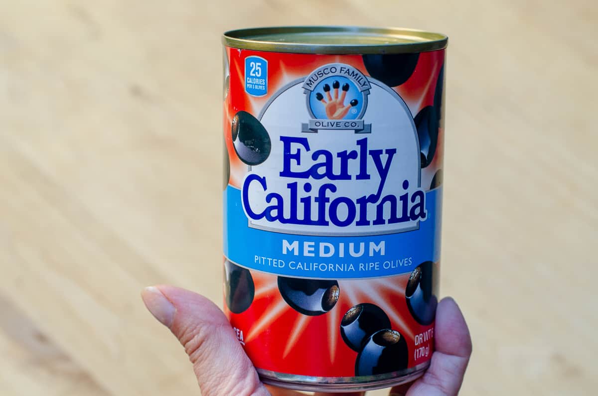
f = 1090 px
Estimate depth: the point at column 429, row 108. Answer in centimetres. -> 35.2 centimetres
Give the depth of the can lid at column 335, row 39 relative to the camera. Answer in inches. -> 15.0 inches
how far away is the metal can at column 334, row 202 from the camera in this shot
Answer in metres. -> 0.343 metres
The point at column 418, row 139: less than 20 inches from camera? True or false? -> true
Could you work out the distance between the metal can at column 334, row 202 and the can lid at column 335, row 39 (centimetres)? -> 6.9 centimetres
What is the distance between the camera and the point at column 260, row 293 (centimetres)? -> 35.4 centimetres
